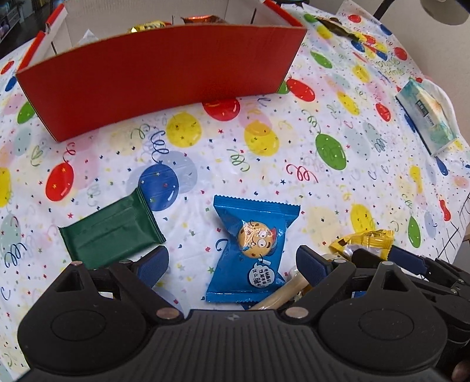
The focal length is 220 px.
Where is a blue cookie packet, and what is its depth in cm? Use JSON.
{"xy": [252, 250], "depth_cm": 14.9}
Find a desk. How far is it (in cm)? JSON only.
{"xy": [293, 153], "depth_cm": 23.3}
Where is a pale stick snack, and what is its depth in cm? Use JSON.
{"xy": [279, 295], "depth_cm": 14.7}
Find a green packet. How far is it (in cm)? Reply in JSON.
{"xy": [111, 231], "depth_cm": 15.9}
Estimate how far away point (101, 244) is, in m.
0.154
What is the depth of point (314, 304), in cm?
6.4
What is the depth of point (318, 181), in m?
0.226
